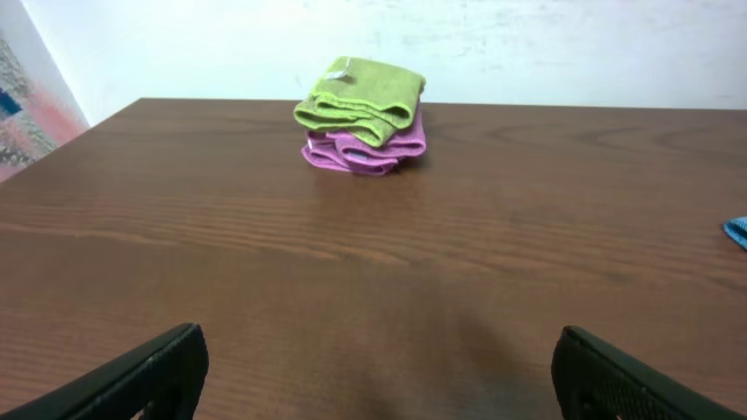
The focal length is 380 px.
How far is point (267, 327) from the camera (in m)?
0.282
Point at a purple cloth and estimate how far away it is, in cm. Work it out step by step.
Position in the image: (335, 152)
Opposite edges: (308, 161), (424, 136)
Size in pixels = √((424 - 308)² + (161 - 136)²) = 119 px
Actual size ≈ 13.9 cm
Distance from the camera = focal length · actual size / size in pixels = 380 · 13.9 / 119 = 44.4 cm
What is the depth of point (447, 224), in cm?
36.4
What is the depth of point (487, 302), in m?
0.290
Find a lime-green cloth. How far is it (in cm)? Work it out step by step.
Position in the image: (362, 103)
Opposite edges: (313, 87), (413, 114)
Size in pixels = √((413 - 313)² + (114 - 87)²) = 104 px
Actual size ≈ 11.2 cm
Distance from the camera = focal length · actual size / size in pixels = 380 · 11.2 / 104 = 40.9 cm
